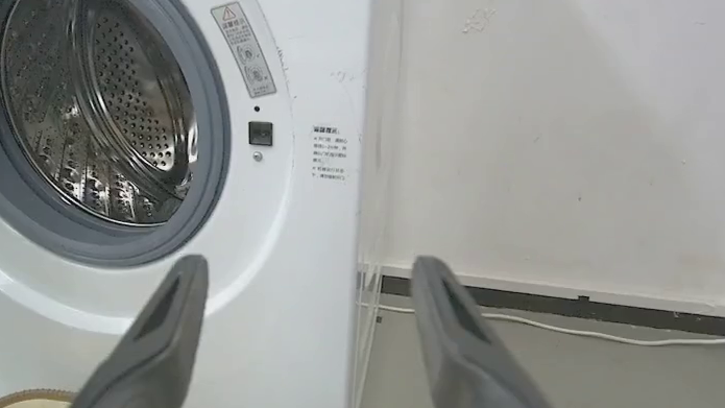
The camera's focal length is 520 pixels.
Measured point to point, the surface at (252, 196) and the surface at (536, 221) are 67.5 centimeters apart.
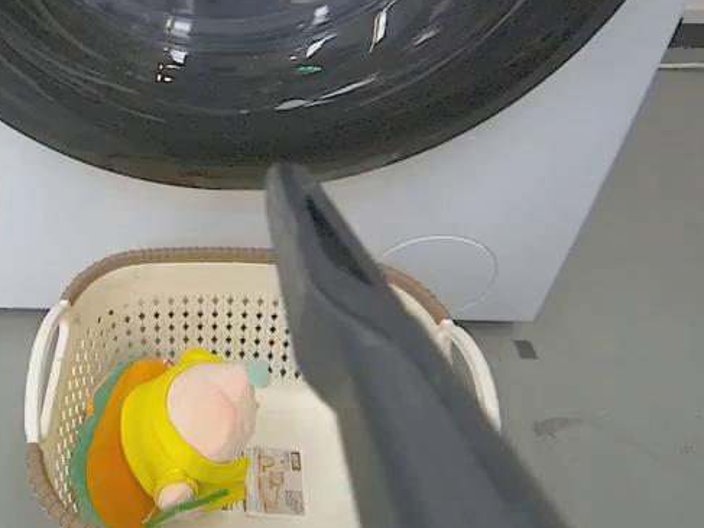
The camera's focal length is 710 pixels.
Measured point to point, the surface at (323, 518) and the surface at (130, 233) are 27.4 centimeters apart.
